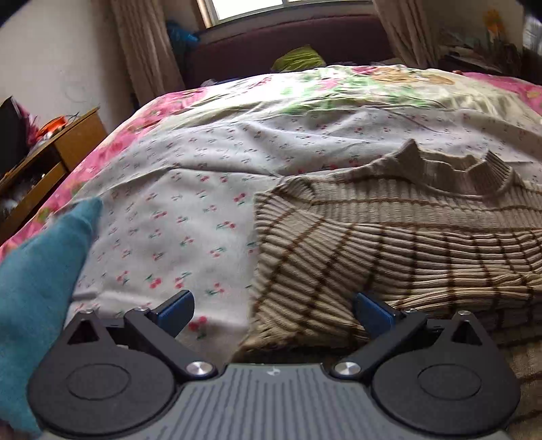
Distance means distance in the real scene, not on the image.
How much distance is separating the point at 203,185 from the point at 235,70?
5.991 ft

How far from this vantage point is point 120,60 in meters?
1.507

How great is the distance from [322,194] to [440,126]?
0.921ft

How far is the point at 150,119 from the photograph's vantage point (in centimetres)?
77.7

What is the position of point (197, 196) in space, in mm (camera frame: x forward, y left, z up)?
(273, 85, 43)

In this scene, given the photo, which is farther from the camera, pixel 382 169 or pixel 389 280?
pixel 382 169

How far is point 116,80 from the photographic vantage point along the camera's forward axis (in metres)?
1.531

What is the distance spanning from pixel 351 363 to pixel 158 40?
2.299 meters

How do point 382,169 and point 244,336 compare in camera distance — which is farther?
point 382,169

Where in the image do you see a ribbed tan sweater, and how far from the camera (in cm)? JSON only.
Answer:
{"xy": [389, 250], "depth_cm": 14.9}

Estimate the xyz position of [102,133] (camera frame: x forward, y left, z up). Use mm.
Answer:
(1048, 920, 548)

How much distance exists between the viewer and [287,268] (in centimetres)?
15.5

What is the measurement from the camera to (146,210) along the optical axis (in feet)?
0.848

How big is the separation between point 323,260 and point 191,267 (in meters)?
0.108

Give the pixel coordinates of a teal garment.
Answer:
(37, 288)

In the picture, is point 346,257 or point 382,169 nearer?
point 346,257

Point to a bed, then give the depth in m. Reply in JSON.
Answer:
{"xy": [210, 216], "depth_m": 0.250}

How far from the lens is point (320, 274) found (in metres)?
0.149

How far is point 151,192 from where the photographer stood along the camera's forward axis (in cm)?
28.5

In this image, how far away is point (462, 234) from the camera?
0.160 m
